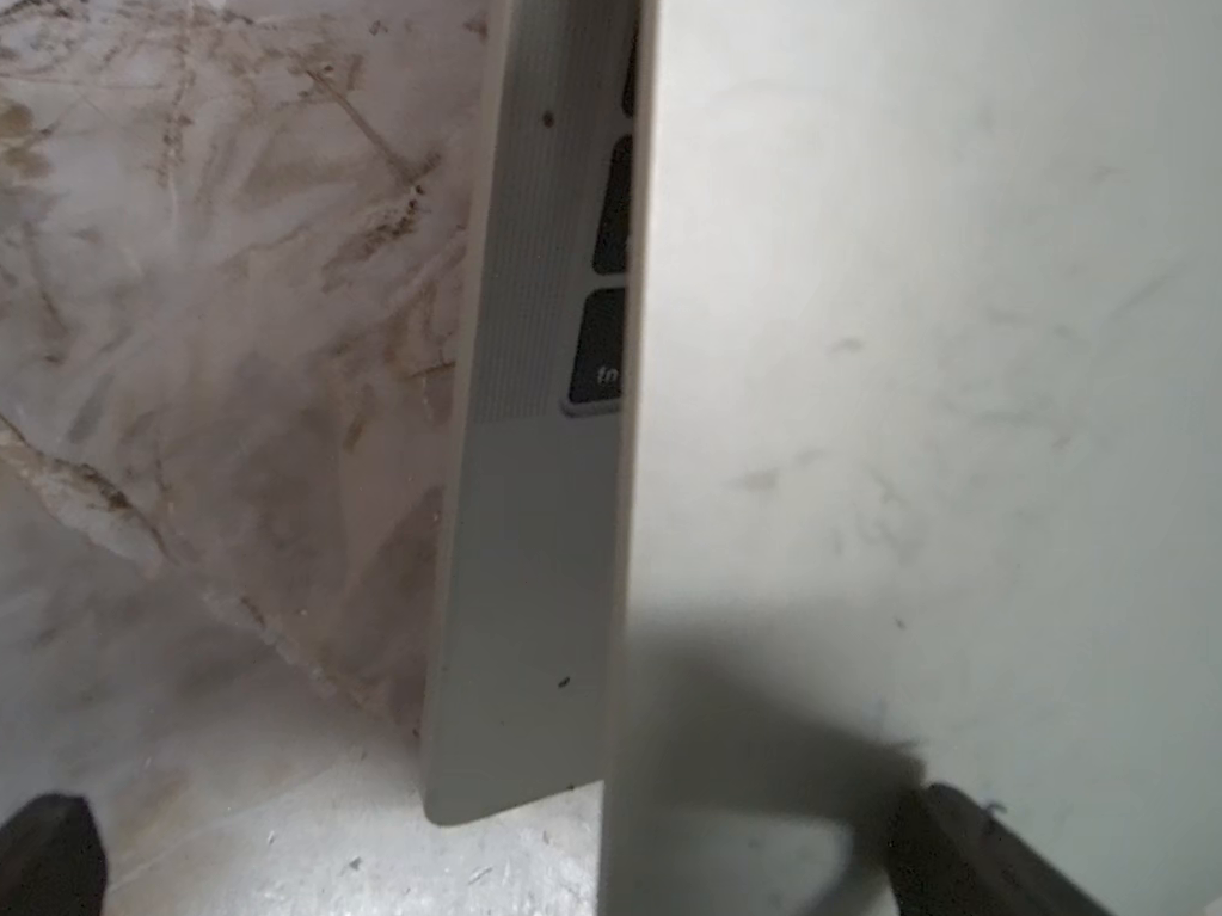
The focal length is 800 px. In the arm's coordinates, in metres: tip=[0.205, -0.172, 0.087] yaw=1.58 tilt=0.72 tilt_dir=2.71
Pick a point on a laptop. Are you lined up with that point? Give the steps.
Laptop: at (554, 23)
Where the gripper would land, going straight down: (374, 704)
Error right in the picture ≈ -0.005 m, after correcting for the viewing angle (in raw pixels, the point is right of the landing spot)
Error up in the picture ≈ 0.080 m
Picture right, in the arm's axes = (cos(yaw), sin(yaw)) = (cos(1.58), sin(1.58)) = (-0.009, 1.000)
Picture up, in the arm's axes = (-sin(yaw), cos(yaw)) = (-1.000, -0.009)
Move = error right * picture right + error up * picture up = -0.005 * (-0.009, 1.000) + 0.080 * (-1.000, -0.009) = (-0.080, -0.006) m
Goal = tip + move = (0.205, -0.172) + (-0.080, -0.006) = (0.125, -0.178) m
Distance to move = sqrt((-0.080)^2 + (-0.006)^2) = 0.080 m
Lined up (within 0.02 m)? 0.080 >= 0.02, so no
